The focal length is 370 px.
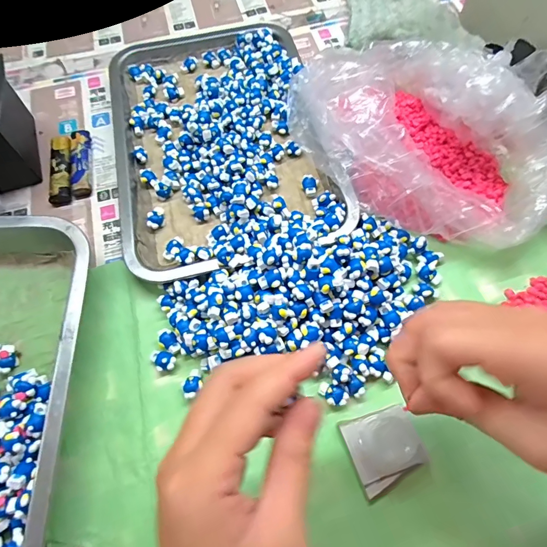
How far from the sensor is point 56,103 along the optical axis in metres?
0.430

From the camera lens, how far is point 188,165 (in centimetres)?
37.1

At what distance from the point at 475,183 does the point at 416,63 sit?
0.454 feet

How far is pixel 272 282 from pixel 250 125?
0.610ft

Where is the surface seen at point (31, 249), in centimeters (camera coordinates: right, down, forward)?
(-21.6, -2.1, 33.3)

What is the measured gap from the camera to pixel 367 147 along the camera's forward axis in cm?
31.2

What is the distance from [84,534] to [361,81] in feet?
1.287

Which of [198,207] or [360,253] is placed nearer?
[360,253]

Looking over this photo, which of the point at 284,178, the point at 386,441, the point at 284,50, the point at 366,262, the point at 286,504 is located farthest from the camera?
the point at 284,50

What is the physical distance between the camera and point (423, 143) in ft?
1.169

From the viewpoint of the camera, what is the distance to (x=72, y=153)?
38.4 centimetres

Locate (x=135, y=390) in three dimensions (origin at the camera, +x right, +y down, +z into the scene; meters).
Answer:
(-0.108, 0.092, 0.293)

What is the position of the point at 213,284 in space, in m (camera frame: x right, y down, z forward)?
(-0.048, 0.008, 0.296)

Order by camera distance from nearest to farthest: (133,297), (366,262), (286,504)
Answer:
(286,504), (366,262), (133,297)

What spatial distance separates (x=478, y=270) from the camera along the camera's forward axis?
331mm

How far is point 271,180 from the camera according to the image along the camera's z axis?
1.185ft

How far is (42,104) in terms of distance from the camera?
1.411ft

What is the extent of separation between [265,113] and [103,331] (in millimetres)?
270

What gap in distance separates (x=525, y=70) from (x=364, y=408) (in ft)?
1.182

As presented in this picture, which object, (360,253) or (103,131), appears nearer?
(360,253)

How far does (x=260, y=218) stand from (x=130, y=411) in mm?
191

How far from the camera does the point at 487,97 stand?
0.300m

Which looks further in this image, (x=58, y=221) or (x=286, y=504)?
(x=58, y=221)
